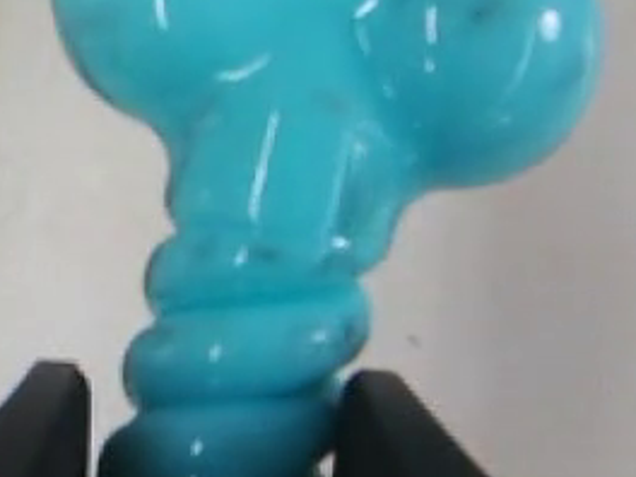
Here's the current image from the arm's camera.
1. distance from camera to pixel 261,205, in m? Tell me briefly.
Pixel 261,205 appears at a camera distance of 0.112 m.
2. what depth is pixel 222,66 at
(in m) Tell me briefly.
The z-distance from the camera to pixel 222,66 is 0.114 m.
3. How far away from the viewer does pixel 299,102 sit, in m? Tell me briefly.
The range from the camera to pixel 299,102 is 0.112 m.
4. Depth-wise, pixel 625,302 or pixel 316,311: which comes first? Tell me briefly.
From the camera's viewpoint, the closer of pixel 625,302 and pixel 316,311 is pixel 316,311.
